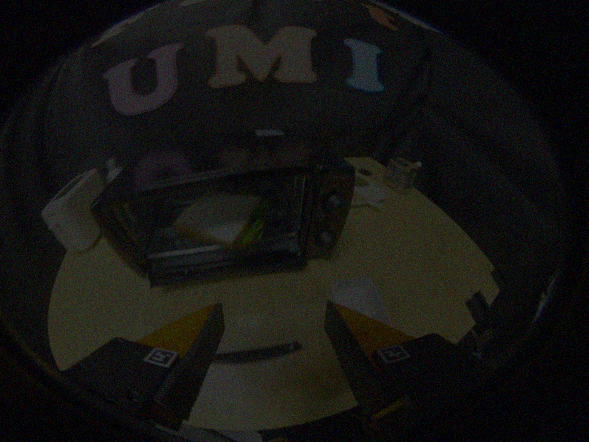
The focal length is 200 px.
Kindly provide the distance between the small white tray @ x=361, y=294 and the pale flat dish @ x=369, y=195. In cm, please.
About 34.1 cm.
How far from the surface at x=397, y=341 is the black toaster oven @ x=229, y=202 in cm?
About 28.7 cm.
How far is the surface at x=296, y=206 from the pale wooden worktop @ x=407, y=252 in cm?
About 26.7 cm.
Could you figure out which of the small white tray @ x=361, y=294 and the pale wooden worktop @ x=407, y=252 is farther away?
The pale wooden worktop.
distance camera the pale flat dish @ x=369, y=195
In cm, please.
About 53.0 cm.
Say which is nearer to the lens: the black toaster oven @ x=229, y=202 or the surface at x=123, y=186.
The surface at x=123, y=186.
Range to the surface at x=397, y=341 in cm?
About 7.6 cm.
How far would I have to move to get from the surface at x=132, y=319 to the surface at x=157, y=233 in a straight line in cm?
About 18.8 cm.
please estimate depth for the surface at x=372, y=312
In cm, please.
About 25.4 cm.
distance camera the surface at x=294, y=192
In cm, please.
About 29.3 cm.
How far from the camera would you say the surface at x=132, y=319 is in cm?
About 21.3 cm.
